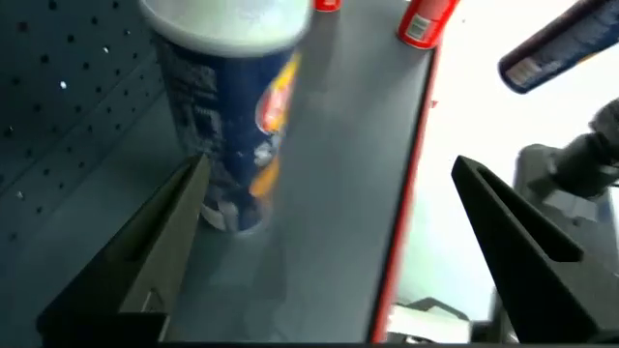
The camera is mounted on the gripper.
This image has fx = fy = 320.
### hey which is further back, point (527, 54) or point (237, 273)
Seen from the camera, of point (527, 54) and point (237, 273) the further one is point (527, 54).

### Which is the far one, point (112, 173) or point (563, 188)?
Of the two, point (112, 173) and point (563, 188), the farther is point (563, 188).

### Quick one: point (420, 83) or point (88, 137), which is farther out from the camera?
Depth comparison of point (88, 137) and point (420, 83): the farther is point (420, 83).

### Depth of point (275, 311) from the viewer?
The image puts point (275, 311) at a depth of 26.4 cm.

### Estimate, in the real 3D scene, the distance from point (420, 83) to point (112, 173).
Measured point to point, point (420, 83) and point (112, 173) are 39.0 cm apart.

